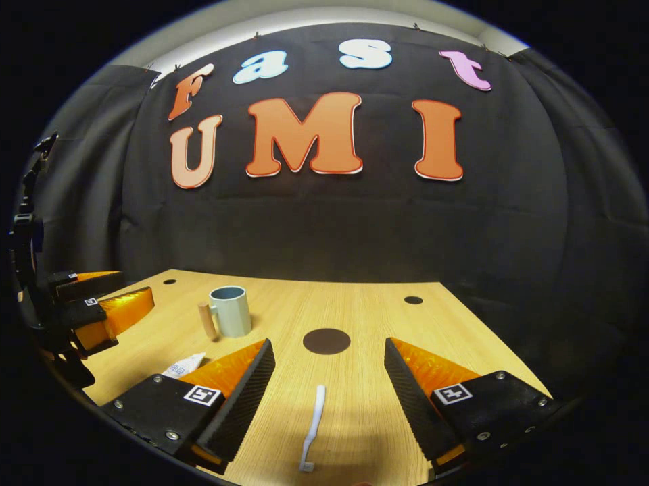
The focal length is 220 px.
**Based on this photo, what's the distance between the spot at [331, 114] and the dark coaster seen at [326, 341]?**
0.627 m

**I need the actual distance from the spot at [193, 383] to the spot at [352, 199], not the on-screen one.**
0.564 m

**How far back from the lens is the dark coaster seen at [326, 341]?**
0.344 m

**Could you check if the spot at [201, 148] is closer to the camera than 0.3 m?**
No

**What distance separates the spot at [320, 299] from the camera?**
0.519 m

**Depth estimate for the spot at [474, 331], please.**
0.318 m

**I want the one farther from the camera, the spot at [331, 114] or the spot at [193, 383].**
The spot at [331, 114]

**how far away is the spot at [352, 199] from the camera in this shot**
0.573 m

